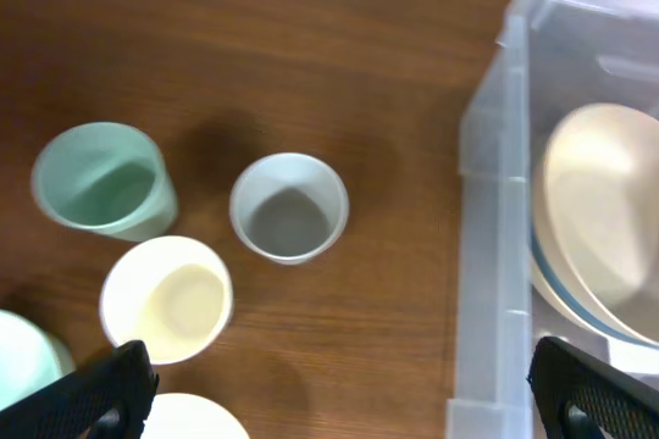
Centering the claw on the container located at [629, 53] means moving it 23 cm right and 5 cm up.
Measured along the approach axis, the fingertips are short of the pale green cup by 23 cm.
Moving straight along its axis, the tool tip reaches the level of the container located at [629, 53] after 27 cm.
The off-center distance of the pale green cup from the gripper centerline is 20 cm left.
